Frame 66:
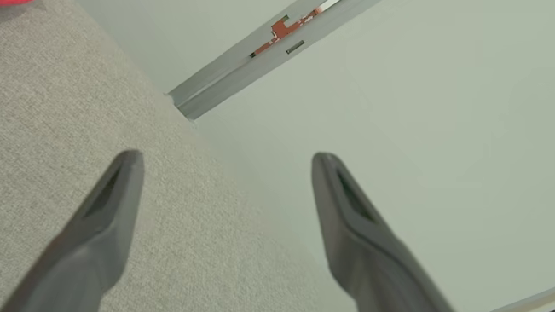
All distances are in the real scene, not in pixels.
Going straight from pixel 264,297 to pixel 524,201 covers 33 inches.
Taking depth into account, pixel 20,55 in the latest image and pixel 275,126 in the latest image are 24 inches apart.
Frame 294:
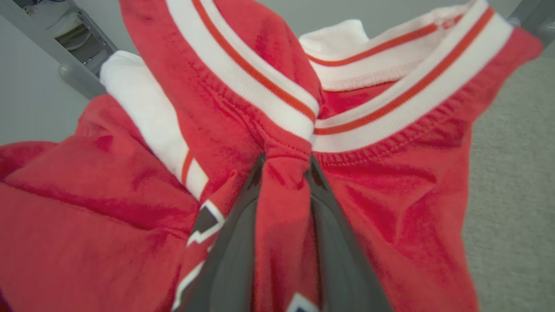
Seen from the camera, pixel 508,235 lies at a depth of 4 inches.
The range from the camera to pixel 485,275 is 3 inches.
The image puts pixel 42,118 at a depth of 15 inches.
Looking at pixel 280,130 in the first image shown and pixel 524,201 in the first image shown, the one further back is pixel 524,201 in the first image shown.
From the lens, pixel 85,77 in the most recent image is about 17 inches away.
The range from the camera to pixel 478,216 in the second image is 4 inches.
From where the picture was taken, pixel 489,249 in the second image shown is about 4 inches away.
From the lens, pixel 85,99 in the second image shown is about 18 inches away.
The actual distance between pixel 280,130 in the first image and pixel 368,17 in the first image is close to 10 inches.
